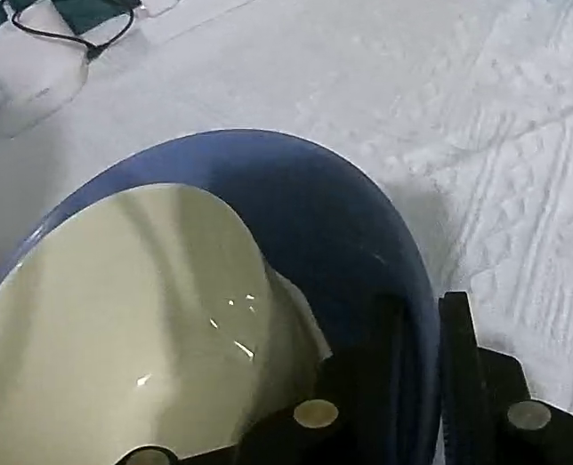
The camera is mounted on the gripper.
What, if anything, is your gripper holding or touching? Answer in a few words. The blue dish's rim
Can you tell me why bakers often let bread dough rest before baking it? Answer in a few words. So it can rise
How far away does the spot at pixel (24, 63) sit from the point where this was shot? 44.7 centimetres
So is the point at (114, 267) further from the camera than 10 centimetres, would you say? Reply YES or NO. YES
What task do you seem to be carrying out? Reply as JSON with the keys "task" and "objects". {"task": "handling stacked dishes", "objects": ["blue dish", "cream dish"]}
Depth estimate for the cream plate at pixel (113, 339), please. 17.2 centimetres
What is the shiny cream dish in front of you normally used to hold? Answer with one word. Food
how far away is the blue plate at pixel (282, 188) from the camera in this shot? 16.1 centimetres
